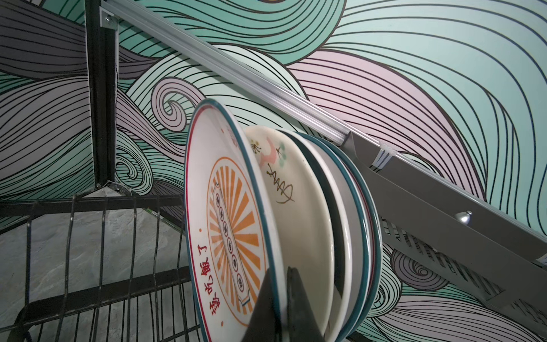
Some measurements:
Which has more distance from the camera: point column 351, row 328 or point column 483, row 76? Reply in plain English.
Ranking point column 483, row 76 and point column 351, row 328 by depth, the farther comes out as point column 483, row 76.
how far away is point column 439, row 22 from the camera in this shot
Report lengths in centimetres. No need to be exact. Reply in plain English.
The distance from the camera to point column 439, row 22 is 25 cm.
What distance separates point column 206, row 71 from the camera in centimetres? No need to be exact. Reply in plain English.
The distance from the camera to point column 206, row 71 comes out to 36 cm.
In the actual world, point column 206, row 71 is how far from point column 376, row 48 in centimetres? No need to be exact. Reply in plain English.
A string stretched from point column 206, row 71 to point column 376, row 48 would measure 29 cm.
